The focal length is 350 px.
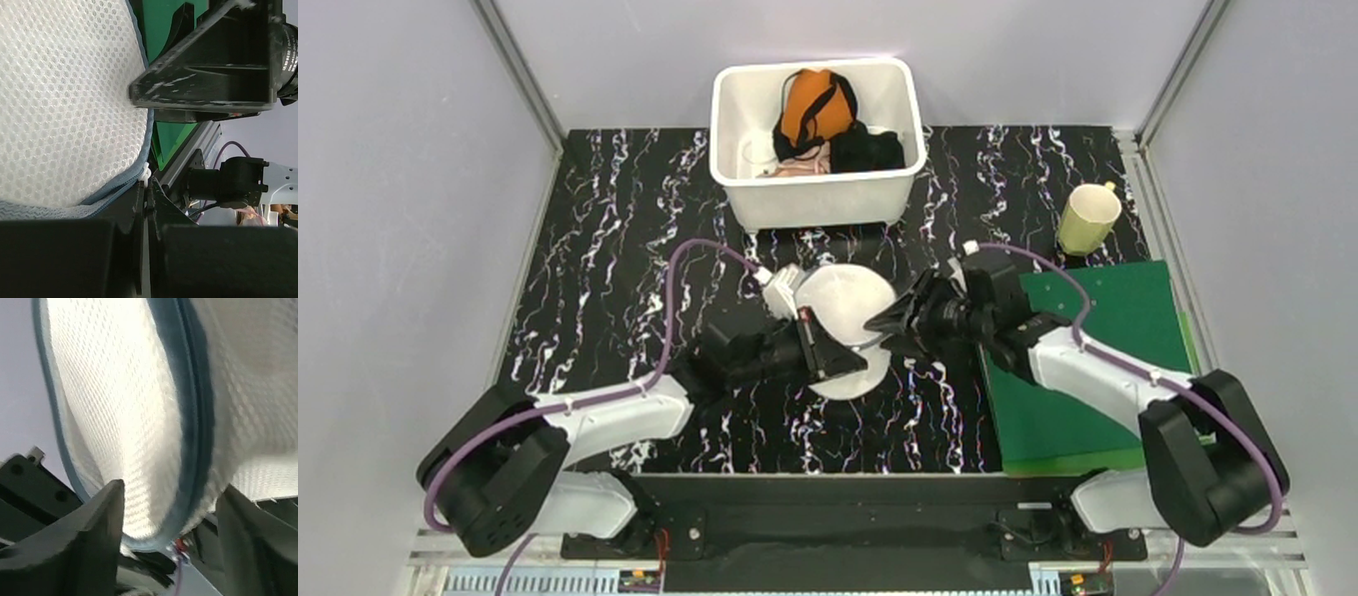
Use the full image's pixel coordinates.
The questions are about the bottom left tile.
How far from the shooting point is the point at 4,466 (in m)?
0.219

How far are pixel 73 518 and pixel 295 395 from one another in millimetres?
93

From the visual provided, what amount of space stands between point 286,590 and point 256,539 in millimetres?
26

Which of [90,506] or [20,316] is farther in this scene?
[20,316]

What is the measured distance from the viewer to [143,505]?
0.146m

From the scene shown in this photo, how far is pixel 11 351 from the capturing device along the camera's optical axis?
26.69 inches

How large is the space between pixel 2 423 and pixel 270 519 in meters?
0.701

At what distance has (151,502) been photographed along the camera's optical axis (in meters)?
0.141

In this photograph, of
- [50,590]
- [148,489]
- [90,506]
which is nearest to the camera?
[50,590]

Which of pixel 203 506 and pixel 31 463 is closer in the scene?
pixel 203 506

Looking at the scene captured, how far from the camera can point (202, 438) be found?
0.110 meters

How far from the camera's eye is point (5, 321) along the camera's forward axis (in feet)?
2.159

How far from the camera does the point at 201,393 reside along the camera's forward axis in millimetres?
105

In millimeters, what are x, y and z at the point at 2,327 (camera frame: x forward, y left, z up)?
(660, 275, 224)

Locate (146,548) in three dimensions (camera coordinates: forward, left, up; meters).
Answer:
(0.158, 0.001, -0.046)

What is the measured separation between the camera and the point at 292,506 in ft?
0.880

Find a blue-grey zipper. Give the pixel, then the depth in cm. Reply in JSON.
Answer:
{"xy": [186, 361], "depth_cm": 10.5}

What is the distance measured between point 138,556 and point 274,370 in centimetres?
11.4
